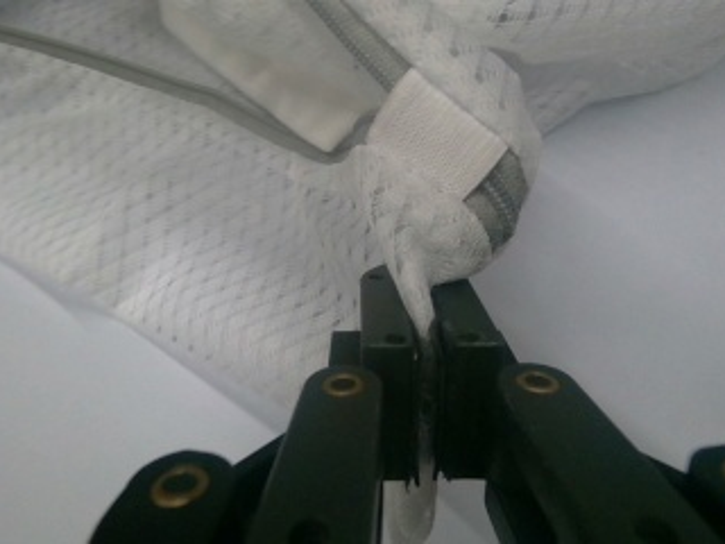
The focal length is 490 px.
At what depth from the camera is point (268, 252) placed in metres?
0.145

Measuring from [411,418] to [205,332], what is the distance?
0.247 feet

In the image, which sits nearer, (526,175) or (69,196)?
(526,175)

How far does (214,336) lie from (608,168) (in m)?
0.135

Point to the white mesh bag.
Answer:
(171, 214)

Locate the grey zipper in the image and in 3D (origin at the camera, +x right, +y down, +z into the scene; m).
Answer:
(504,193), at (0.028, -0.016, 0.097)

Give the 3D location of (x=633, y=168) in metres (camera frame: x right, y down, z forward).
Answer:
(0.089, -0.034, 0.161)

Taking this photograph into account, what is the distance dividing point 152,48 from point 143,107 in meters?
0.024

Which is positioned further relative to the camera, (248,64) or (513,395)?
(248,64)

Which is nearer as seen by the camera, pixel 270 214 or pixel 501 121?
pixel 501 121

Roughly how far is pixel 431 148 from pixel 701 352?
0.337 feet

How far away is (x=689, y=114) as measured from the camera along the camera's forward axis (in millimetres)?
167

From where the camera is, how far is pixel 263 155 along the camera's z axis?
16.4 centimetres

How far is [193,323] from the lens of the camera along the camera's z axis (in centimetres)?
13.5

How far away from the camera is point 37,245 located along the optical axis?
15.5 cm

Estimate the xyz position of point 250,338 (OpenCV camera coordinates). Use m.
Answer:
(-0.029, 0.018, 0.130)

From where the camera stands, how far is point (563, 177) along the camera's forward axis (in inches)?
6.32

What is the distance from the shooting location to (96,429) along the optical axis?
0.138m

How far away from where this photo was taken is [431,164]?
4.05 inches
